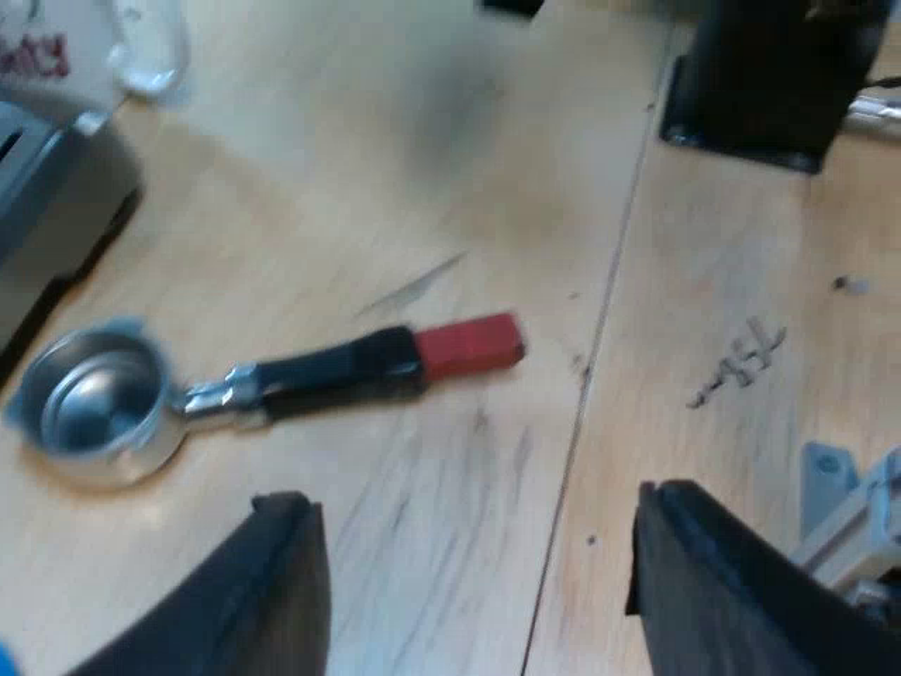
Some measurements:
<question>How wide do my fingers need to spread to hold the handle @ (380,365) in cm?</question>
<answer>2.6 centimetres</answer>
<question>How long is the handle @ (380,365), as best you can tell in cm?</question>
<answer>6.9 centimetres</answer>
<question>Work out how far the handle @ (380,365) is from the camera's viewpoint. Give it in cm.</question>
<answer>37.1 centimetres</answer>
